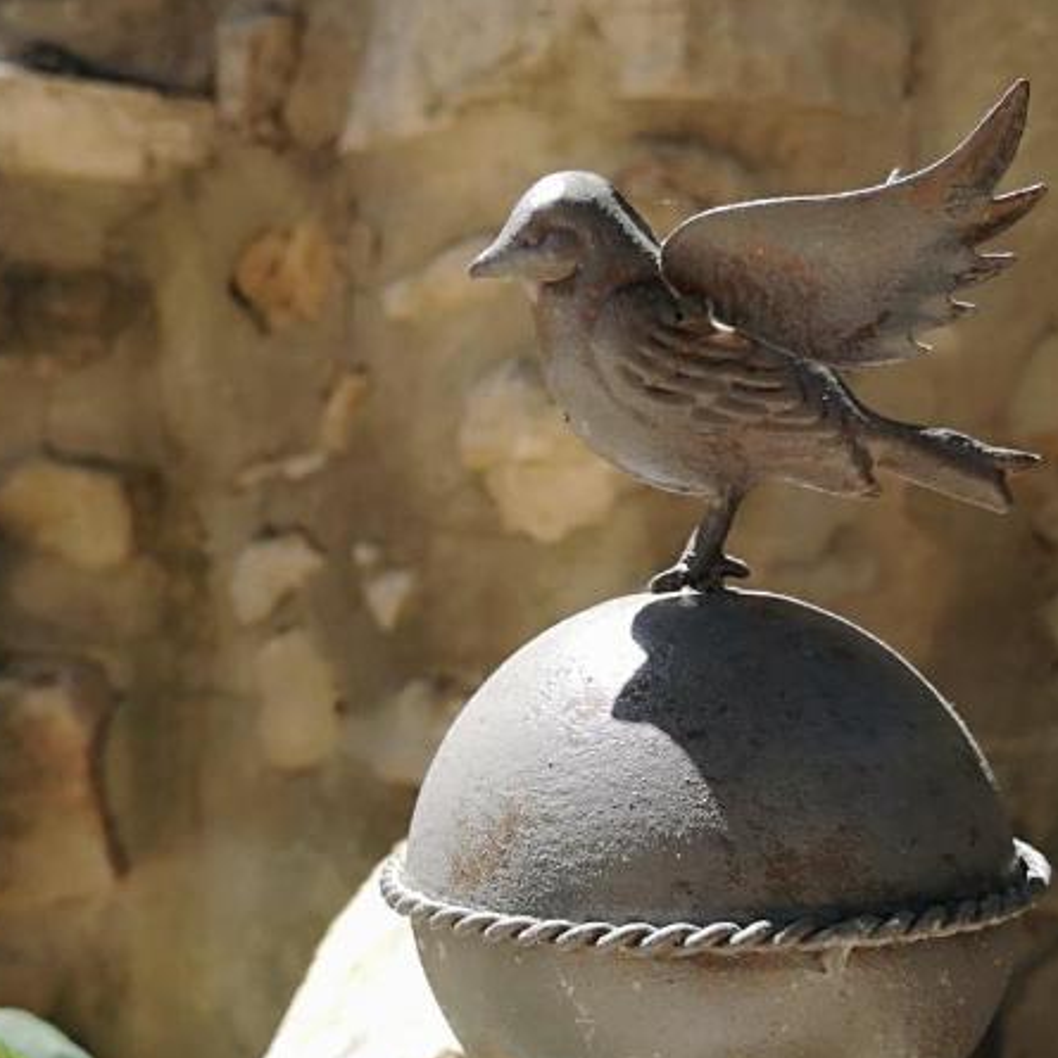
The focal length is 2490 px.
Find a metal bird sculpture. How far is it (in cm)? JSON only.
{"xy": [764, 329], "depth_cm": 73.3}
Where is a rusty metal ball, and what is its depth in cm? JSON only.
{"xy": [712, 888], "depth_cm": 67.3}
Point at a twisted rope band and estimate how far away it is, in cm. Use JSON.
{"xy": [726, 930], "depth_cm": 66.6}
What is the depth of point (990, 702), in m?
1.079
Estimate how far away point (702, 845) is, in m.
0.676
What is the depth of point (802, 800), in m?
0.678
